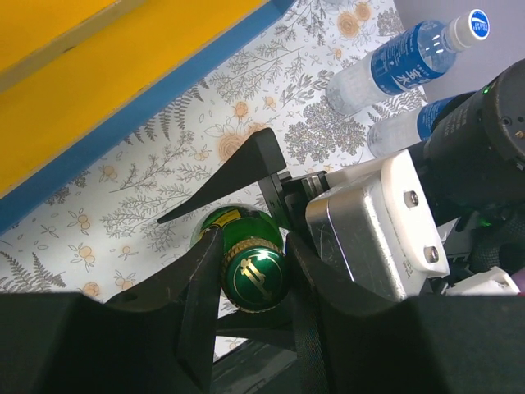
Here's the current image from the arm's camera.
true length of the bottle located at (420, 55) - 20.8 cm.
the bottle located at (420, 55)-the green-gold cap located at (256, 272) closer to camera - The green-gold cap.
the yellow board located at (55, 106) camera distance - 22.3 cm.
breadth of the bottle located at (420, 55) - 5.8 cm.
